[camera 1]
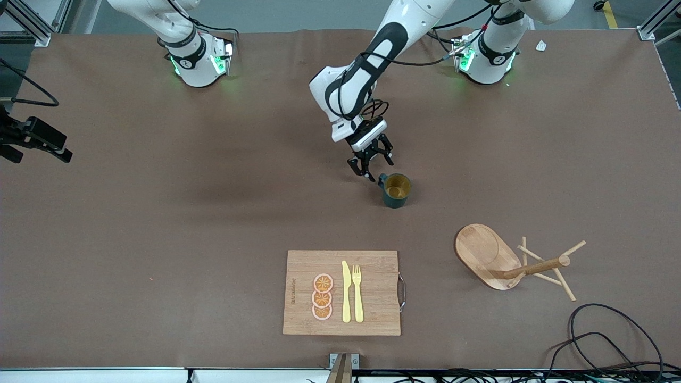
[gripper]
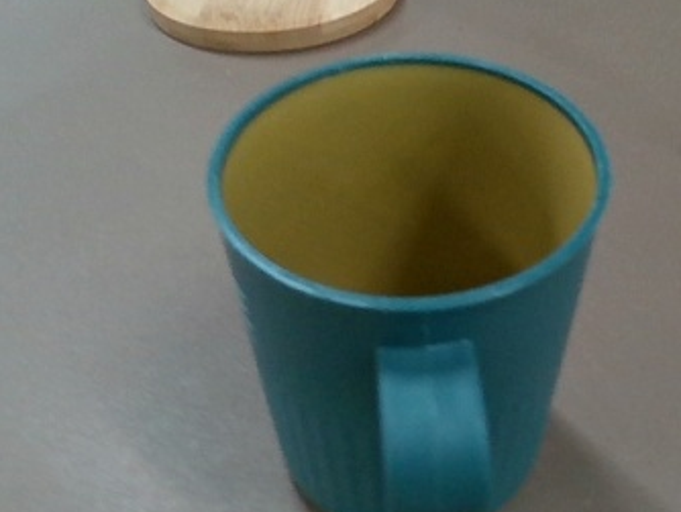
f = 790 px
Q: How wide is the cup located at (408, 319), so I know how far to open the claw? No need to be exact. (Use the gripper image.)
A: about 7 centimetres
